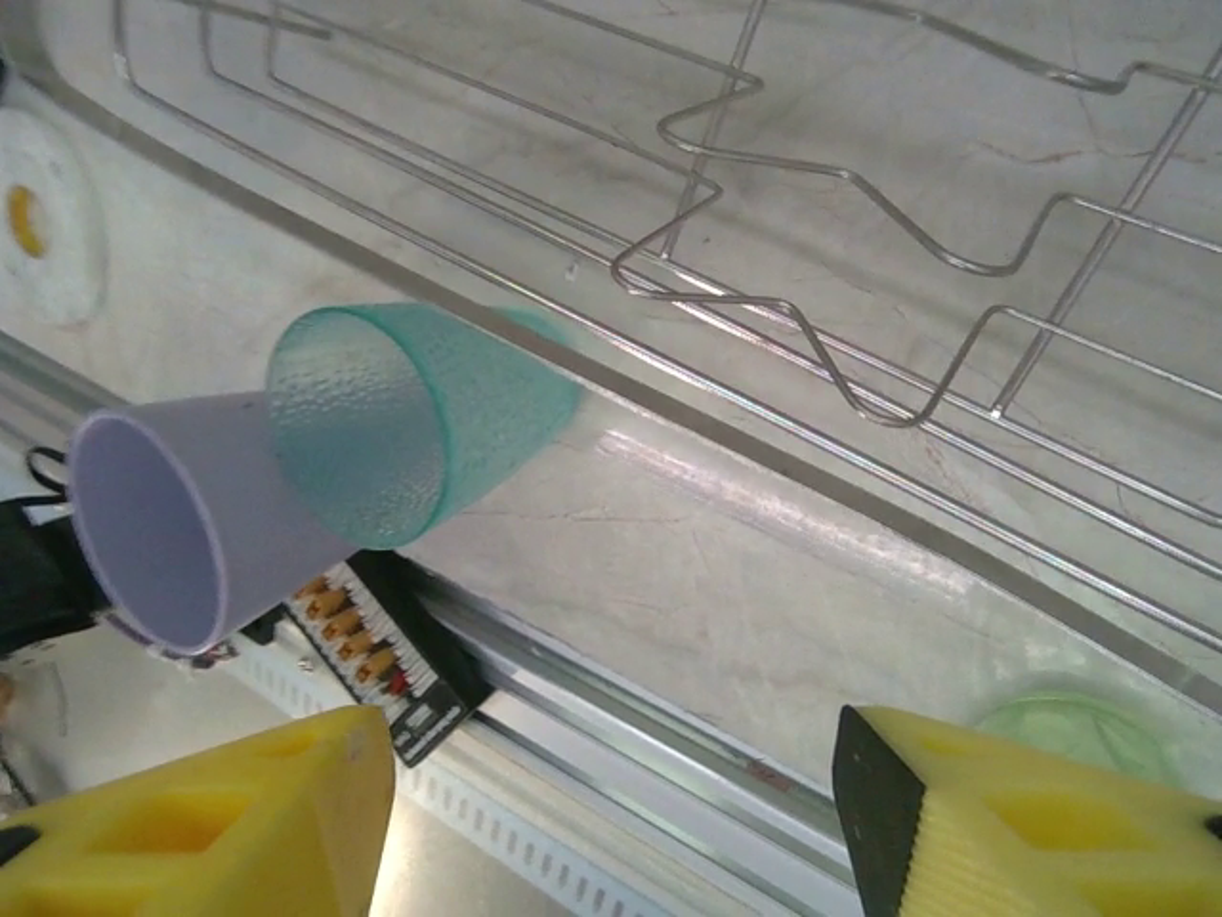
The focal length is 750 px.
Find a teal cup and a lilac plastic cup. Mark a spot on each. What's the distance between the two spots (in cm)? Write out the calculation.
Teal cup: pixel (405, 411), depth: about 21.6 cm
Lilac plastic cup: pixel (214, 539), depth: about 22.5 cm
Difference across the image: about 7.1 cm
Depth difference = 22.5 - 21.6 = 0.9 cm
Distance = sqrt(difference across the image^2 + depth difference^2) = sqrt(7.1^2 + 0.9^2) = 7.2 cm
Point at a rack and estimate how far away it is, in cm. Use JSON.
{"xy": [965, 421], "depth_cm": 23.6}
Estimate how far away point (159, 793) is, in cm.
7.0
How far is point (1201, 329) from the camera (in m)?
0.201
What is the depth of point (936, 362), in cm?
23.6
